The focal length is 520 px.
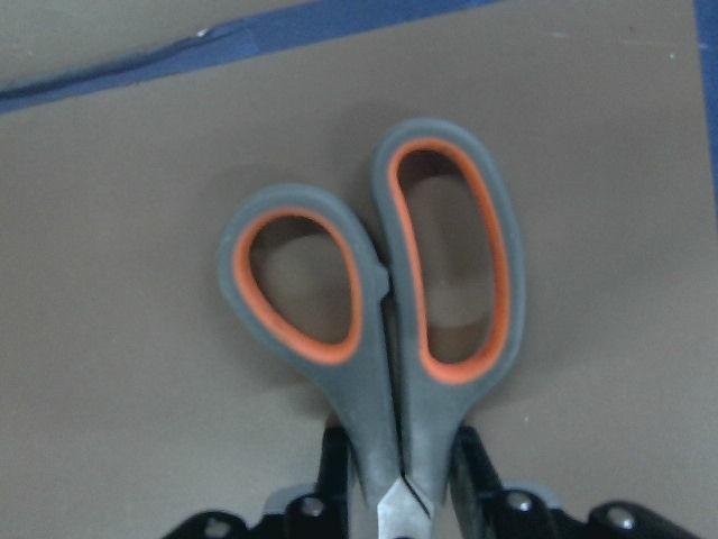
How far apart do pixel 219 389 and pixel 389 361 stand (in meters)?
0.048

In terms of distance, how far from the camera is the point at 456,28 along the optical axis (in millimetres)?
133

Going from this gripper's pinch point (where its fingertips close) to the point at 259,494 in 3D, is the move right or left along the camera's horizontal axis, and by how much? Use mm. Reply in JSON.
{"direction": "left", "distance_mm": 41}

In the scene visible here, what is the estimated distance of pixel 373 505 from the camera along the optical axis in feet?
0.471

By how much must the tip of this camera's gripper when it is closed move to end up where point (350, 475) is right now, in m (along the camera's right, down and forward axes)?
(-0.015, -0.003, -0.021)

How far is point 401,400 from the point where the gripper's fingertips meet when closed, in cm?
3.4

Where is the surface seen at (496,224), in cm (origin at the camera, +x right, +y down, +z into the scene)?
(3.5, -1.2, 13.6)

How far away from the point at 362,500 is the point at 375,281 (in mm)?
64

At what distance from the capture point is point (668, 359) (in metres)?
0.149

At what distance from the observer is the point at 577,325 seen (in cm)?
14.6

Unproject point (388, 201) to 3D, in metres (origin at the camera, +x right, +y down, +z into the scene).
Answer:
(0.007, -0.018, 0.132)

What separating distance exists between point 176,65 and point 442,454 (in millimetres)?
121

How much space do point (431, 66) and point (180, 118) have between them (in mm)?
66

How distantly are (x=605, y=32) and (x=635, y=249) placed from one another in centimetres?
5.8

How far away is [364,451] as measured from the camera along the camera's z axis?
13.9 cm

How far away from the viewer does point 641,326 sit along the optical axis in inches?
5.80

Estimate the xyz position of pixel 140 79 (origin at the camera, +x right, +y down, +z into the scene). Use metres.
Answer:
(-0.055, -0.048, 0.131)

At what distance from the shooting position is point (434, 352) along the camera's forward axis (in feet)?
0.469

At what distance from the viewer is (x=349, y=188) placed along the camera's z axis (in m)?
0.137

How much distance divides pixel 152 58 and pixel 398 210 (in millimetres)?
73

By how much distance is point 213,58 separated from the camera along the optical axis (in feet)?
0.431
